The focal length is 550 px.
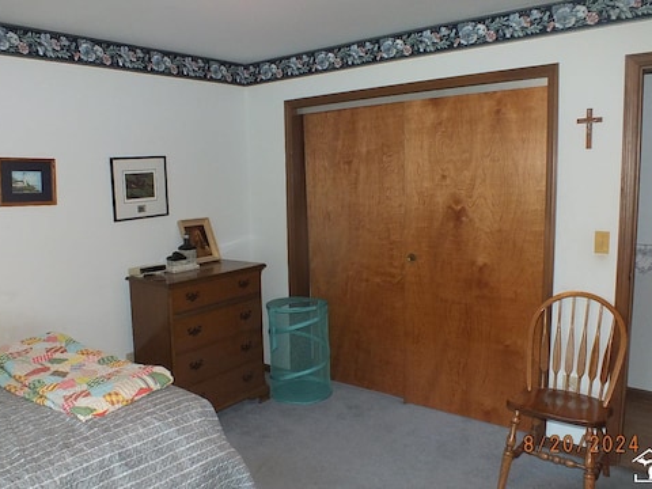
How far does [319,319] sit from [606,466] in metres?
1.81

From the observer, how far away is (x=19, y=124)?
2783mm

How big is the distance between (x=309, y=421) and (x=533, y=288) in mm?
1527

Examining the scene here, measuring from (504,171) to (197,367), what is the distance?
210cm

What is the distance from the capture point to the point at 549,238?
3013 millimetres

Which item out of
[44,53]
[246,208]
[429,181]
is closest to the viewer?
[44,53]

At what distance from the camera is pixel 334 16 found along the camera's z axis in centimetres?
290

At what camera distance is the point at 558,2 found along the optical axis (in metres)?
2.82

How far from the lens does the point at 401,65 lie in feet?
11.2

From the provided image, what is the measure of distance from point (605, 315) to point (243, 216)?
8.10 ft

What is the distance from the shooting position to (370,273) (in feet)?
12.5

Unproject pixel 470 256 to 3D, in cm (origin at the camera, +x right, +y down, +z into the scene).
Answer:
(85, 7, 335)

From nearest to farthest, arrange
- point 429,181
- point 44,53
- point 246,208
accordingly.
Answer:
point 44,53
point 429,181
point 246,208

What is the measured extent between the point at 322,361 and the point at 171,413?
192 cm

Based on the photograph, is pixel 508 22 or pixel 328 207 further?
pixel 328 207

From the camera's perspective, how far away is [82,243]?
310 centimetres

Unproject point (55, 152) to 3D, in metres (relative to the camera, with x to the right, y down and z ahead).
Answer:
(-1.50, -0.51, 2.95)

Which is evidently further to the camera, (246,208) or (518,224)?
(246,208)

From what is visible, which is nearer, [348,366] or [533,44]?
[533,44]

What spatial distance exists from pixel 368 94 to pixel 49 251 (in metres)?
2.15

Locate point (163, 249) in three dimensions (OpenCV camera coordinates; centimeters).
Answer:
(-107, 3, 358)

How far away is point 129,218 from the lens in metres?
3.35

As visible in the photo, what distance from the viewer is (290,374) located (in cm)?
372
